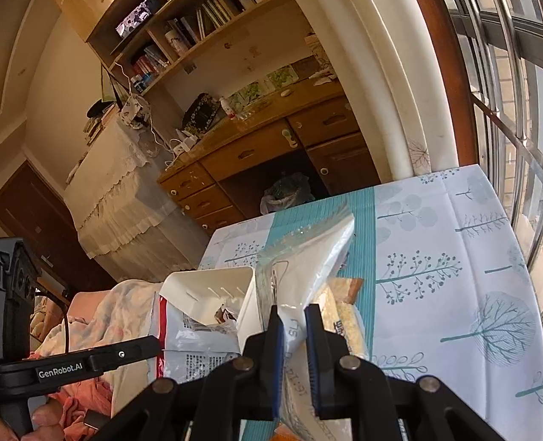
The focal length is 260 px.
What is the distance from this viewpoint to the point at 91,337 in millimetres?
945

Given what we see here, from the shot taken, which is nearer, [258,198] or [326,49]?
[326,49]

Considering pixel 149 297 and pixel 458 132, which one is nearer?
pixel 458 132

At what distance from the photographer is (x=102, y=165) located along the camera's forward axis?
1.510 m

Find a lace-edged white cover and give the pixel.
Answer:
(114, 189)

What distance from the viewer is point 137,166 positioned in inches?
54.52

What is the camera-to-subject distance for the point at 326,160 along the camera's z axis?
1.045 meters

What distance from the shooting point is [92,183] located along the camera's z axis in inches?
64.72

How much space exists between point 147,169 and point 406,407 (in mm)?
1621

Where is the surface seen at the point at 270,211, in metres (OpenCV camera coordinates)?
(-0.004, -0.049, 1.502)

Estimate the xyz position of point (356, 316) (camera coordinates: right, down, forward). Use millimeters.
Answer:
(110, 124, 308)

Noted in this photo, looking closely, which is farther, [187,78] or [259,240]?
[187,78]

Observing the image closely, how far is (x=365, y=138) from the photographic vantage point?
1.619 feet

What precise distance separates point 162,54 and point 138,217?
1.000m

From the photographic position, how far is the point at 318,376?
0.068m

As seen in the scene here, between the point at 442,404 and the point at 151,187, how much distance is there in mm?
1611

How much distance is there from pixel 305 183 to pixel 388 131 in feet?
3.587

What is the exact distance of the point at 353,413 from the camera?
55 millimetres
